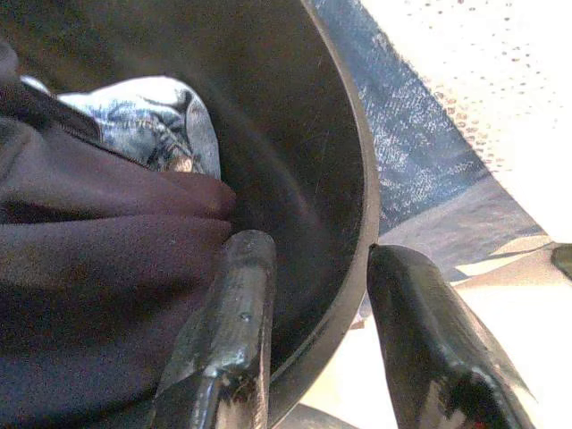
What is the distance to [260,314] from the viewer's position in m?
0.062

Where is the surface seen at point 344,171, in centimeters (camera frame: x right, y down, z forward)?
(2.5, -2.0, 15.6)

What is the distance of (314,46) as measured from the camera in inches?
6.64

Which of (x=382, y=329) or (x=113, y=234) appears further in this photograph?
(x=113, y=234)

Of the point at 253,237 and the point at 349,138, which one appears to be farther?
the point at 349,138

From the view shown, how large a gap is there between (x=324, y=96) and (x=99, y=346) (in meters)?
0.137

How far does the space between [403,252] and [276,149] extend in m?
0.145

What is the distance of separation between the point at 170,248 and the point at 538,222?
0.809 ft

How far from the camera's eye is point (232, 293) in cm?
6.4

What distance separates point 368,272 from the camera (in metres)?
0.090

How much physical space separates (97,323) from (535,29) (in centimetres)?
23.5

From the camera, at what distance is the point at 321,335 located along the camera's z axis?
9.3cm

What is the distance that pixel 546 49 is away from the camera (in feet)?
0.624

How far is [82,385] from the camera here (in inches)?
3.25

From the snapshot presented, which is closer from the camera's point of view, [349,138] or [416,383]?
[416,383]

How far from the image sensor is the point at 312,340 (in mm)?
92

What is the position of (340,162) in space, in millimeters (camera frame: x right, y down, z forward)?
(23, -24, 160)

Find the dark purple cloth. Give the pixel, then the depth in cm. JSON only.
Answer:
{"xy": [98, 268], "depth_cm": 9.7}
